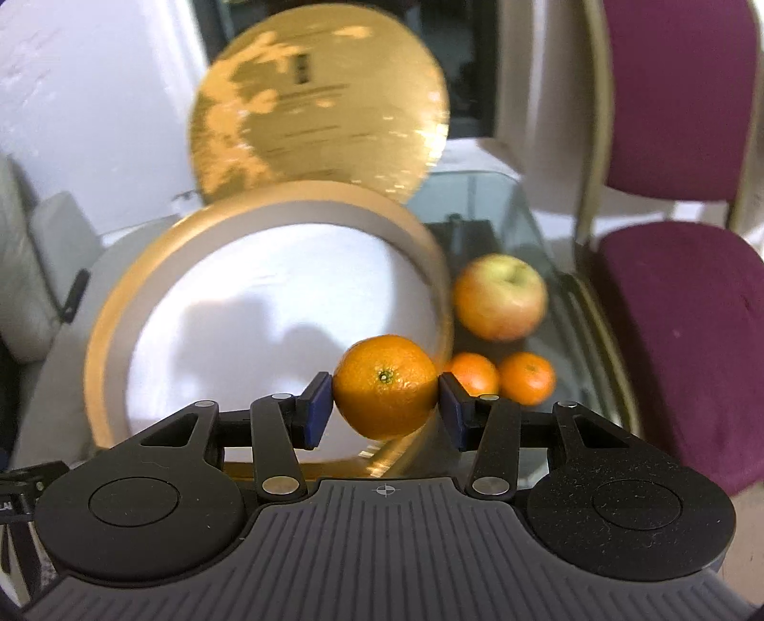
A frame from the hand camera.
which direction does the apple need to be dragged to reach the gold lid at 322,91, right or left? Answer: left
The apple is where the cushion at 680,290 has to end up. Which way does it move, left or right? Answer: left
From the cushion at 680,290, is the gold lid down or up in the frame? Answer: up
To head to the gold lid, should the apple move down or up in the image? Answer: up
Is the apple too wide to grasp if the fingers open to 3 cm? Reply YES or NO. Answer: YES
